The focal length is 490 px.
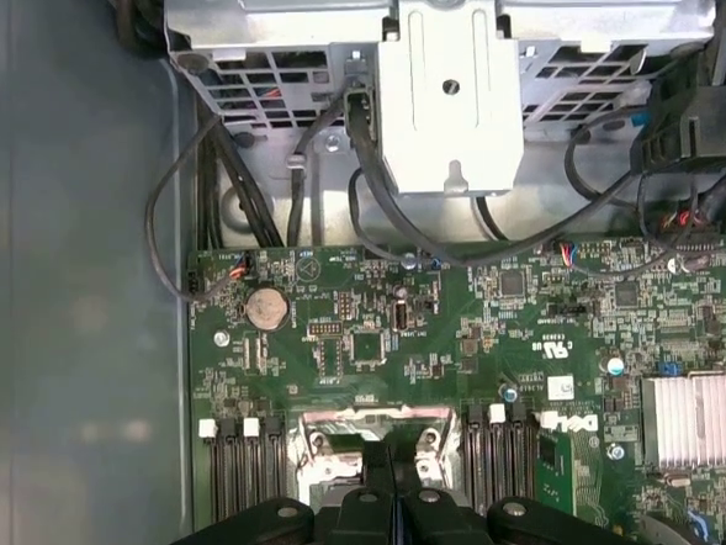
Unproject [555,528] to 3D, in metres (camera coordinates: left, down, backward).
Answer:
(-0.039, 0.053, -0.099)

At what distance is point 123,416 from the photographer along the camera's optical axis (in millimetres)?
174

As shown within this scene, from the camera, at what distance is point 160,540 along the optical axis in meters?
0.207

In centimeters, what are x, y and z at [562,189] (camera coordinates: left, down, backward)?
(-10.7, -4.5, -26.2)

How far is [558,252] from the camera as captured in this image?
23.1cm

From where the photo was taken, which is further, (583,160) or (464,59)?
(583,160)

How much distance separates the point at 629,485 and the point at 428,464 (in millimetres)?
103

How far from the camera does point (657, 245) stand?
0.248 m

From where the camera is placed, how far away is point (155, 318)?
0.684ft

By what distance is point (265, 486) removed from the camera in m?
0.237

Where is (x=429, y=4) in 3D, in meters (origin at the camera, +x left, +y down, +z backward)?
(-0.023, -0.092, -0.167)

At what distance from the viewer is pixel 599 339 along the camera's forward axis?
0.245m

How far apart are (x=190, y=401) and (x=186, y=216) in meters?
0.093

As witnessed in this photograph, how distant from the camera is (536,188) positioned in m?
0.262

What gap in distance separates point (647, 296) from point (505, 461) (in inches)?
4.33

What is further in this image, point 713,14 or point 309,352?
point 309,352

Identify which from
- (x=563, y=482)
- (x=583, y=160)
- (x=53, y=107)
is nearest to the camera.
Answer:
(x=53, y=107)

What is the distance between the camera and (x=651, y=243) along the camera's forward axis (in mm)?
248

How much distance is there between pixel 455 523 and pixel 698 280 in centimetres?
21.6

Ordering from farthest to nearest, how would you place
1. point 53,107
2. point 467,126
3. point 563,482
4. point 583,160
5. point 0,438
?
point 583,160 > point 563,482 > point 467,126 > point 53,107 > point 0,438

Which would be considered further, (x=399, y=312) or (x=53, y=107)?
(x=399, y=312)

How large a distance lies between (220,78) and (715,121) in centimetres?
18.5

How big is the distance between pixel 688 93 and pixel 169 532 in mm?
277
